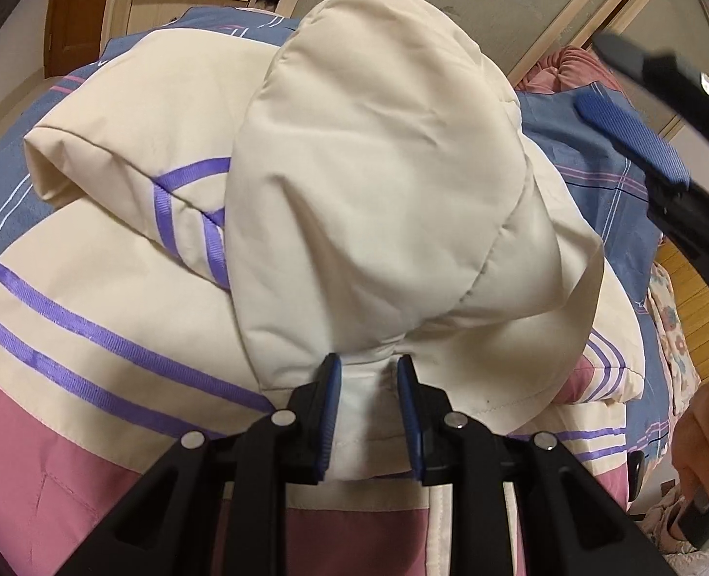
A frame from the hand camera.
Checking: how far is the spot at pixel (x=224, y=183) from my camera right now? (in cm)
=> 10.9 cm.
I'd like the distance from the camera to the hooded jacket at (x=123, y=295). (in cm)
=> 8.7 cm.
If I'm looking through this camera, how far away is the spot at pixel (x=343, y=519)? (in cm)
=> 8.5 cm.
